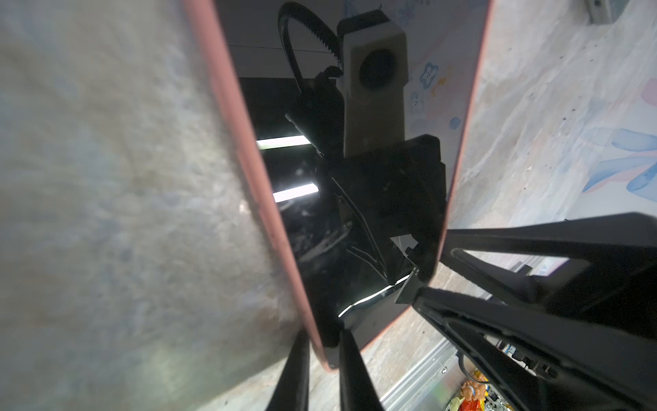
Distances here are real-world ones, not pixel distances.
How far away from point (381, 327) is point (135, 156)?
11.7cm

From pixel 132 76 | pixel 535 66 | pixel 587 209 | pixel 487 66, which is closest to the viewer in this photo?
pixel 132 76

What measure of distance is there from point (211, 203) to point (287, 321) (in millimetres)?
54

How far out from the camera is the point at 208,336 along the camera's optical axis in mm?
68

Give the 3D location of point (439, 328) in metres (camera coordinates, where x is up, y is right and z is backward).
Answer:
(-0.050, 0.054, -0.106)

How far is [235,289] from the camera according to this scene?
0.067 meters

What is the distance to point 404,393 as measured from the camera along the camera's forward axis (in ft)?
0.825

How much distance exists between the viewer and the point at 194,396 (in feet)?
0.246

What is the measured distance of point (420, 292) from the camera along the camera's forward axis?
102 mm

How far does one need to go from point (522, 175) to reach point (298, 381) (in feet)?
0.682

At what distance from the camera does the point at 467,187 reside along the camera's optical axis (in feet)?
0.426

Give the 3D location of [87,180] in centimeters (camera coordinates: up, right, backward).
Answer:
(0.5, -4.0, -3.9)

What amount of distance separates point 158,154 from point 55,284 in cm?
2.9

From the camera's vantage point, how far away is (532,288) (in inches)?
4.77

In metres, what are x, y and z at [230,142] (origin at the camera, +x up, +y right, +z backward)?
(0.014, -0.020, -0.050)

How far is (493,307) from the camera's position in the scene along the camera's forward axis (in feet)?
0.280

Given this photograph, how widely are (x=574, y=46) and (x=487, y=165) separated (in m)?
0.081

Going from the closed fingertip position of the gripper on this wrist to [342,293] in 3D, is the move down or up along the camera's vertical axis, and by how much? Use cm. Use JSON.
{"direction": "up", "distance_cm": 2.2}

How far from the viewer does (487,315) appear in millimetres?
85

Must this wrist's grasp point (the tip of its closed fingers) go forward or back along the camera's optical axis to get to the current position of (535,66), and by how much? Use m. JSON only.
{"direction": "forward", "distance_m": 0.022}

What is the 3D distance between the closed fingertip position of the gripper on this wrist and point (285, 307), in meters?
0.025

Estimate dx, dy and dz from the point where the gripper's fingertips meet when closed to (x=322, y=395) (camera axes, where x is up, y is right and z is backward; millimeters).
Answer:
(-49, 1, -39)

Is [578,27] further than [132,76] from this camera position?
Yes

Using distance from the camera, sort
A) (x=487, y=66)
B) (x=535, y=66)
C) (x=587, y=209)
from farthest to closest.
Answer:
(x=587, y=209), (x=535, y=66), (x=487, y=66)

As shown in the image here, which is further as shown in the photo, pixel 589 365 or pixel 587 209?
pixel 587 209

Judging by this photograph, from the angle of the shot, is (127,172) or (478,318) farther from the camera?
(478,318)

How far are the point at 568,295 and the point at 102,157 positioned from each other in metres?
0.172
